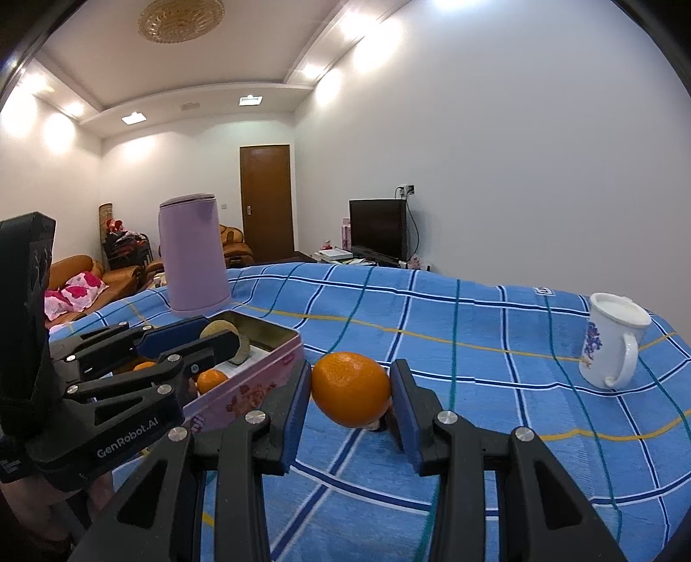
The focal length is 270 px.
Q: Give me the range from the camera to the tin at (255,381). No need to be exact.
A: 23 cm.
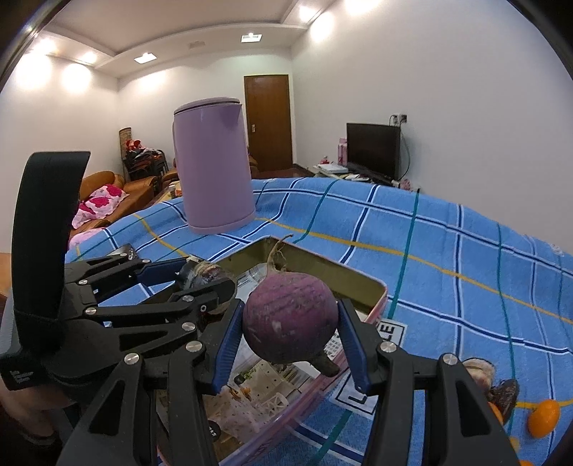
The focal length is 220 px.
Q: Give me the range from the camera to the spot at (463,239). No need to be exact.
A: 24 cm.
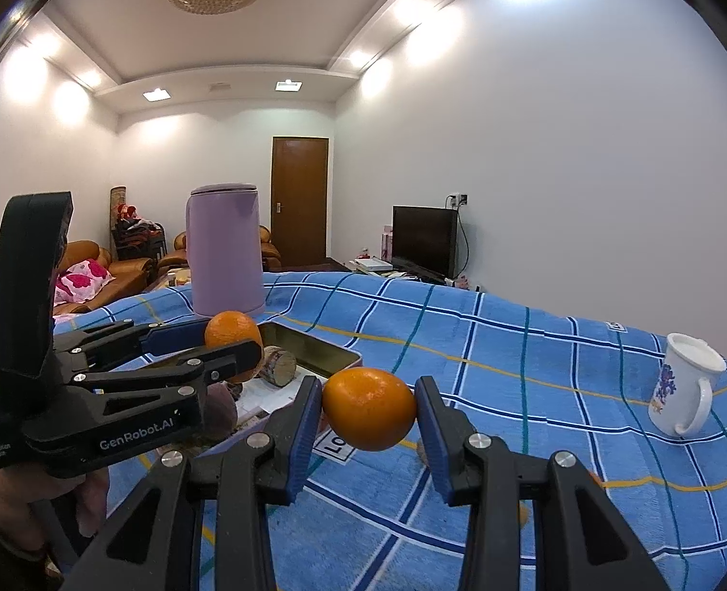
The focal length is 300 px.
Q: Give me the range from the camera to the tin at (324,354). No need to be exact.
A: 31 cm.
